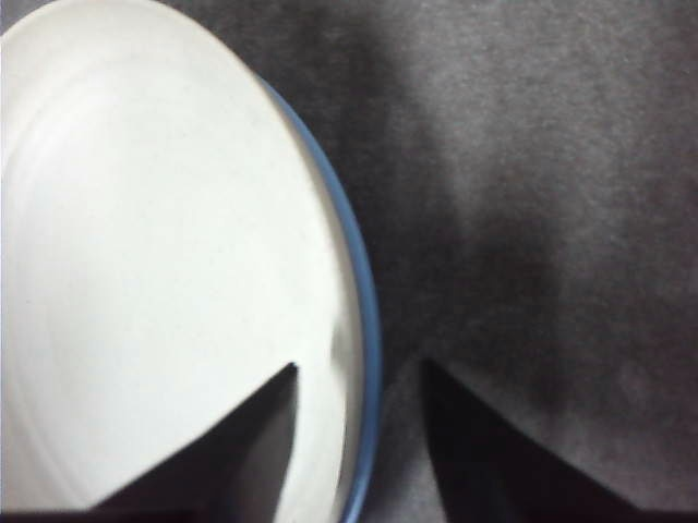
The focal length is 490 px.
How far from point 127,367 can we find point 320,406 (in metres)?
0.09

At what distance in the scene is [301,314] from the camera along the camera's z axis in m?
0.14

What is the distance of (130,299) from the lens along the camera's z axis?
0.18 meters

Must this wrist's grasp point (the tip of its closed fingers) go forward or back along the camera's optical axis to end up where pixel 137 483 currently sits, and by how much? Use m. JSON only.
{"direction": "back", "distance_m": 0.050}

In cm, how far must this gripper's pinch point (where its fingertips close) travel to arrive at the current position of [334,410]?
1.3

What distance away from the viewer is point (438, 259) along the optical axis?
134mm

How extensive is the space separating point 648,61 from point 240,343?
132 mm

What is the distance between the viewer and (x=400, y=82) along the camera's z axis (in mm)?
142

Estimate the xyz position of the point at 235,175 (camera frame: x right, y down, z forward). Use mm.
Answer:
(-37, -26, 149)

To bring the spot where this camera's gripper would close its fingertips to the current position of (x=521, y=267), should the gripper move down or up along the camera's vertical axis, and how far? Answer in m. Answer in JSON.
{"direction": "up", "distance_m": 0.028}

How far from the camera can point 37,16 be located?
158 millimetres

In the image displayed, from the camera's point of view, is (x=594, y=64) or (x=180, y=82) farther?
(x=180, y=82)

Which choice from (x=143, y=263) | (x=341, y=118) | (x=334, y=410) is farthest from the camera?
(x=143, y=263)

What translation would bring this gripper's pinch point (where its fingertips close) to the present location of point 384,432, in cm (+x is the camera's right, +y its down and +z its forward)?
(0.7, 1.9, 1.6)

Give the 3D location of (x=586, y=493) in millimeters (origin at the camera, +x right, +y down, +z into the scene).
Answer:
(32, 33, 69)

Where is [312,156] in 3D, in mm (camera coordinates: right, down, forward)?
(-11, -25, 117)

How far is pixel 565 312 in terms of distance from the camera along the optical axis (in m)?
0.12

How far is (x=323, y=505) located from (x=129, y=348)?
3.74 inches

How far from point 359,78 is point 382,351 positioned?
0.267 ft

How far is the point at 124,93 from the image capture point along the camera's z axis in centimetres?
16.8

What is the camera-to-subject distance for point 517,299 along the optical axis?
124mm

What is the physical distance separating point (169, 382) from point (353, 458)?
86 millimetres

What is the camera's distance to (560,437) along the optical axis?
118 mm

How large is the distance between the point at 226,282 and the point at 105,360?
0.224 ft

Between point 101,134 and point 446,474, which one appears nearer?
point 446,474

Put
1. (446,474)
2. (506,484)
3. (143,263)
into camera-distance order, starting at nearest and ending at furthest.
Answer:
1. (506,484)
2. (446,474)
3. (143,263)

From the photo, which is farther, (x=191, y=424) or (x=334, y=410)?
(x=191, y=424)
